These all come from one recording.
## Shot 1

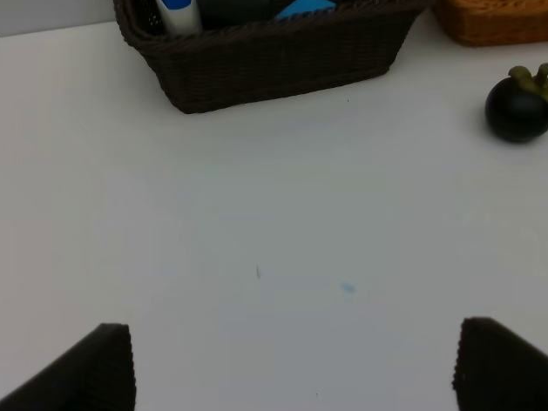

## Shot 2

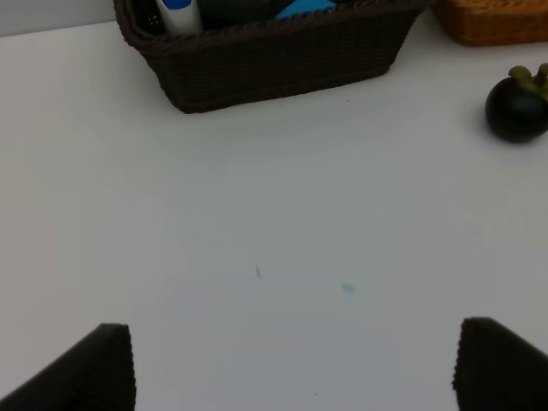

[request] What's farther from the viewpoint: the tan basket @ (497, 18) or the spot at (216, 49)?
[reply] the tan basket @ (497, 18)
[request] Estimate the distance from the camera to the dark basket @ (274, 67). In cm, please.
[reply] ~49.4 cm
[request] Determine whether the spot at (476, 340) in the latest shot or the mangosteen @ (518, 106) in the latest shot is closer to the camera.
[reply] the spot at (476, 340) in the latest shot
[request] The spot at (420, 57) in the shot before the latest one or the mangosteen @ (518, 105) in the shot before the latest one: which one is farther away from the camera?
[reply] the spot at (420, 57) in the shot before the latest one
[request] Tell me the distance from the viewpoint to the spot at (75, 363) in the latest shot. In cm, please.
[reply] ~9.9 cm
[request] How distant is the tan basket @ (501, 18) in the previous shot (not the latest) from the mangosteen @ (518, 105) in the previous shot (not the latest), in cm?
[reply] ~12.3 cm
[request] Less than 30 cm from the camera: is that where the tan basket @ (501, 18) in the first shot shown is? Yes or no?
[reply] no
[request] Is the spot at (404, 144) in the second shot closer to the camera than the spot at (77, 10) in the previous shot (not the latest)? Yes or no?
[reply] yes
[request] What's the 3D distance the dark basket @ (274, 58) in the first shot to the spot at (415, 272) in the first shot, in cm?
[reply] ~22.6 cm
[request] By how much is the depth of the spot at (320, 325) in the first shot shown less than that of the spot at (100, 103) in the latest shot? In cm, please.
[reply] 14.0 cm
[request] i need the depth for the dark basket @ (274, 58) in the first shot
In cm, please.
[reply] ~48.3 cm
